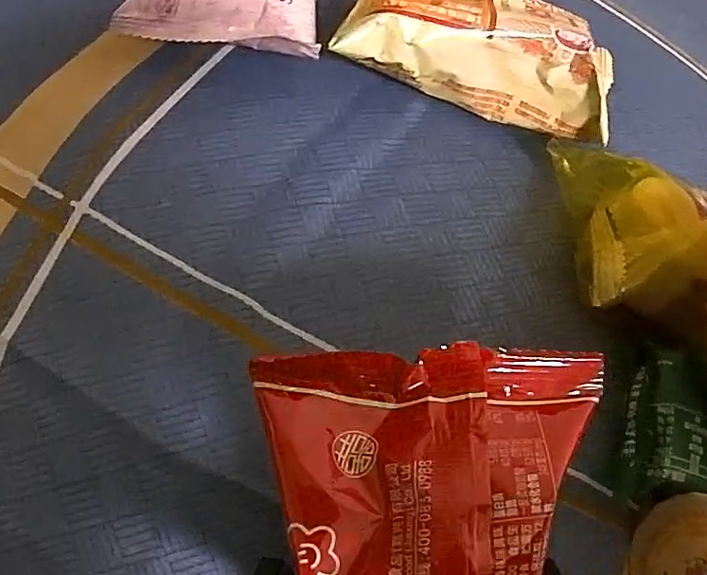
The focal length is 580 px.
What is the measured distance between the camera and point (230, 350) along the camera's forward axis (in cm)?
14.6

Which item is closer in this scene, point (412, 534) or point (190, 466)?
point (412, 534)

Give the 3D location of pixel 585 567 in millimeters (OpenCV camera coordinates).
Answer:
(66, 77, 141)

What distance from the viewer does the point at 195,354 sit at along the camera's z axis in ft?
0.470

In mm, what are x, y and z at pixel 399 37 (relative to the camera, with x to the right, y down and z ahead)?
(12, -77, 166)

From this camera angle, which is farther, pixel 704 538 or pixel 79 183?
pixel 79 183

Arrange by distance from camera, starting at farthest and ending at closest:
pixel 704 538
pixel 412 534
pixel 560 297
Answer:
pixel 560 297, pixel 704 538, pixel 412 534

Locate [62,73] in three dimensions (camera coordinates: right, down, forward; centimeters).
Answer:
(-9.7, -7.7, 17.1)

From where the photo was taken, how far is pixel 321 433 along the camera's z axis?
0.102 meters

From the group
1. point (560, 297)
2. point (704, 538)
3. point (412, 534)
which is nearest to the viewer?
point (412, 534)

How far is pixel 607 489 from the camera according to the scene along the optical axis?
5.98 inches

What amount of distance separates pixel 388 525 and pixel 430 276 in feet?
0.282

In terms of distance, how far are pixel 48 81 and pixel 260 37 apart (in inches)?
2.84

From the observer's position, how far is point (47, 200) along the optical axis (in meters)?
0.152

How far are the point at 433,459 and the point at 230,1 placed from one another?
14.6cm

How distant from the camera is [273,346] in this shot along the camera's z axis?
0.488 feet

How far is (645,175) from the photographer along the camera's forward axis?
6.33 inches

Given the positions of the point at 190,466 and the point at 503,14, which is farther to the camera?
the point at 503,14

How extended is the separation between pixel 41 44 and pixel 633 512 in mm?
252

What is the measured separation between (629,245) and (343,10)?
5.24 inches

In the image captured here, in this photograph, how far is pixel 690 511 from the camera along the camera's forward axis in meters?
0.132

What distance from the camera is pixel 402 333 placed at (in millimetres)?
157

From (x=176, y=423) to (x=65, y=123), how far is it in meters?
0.102
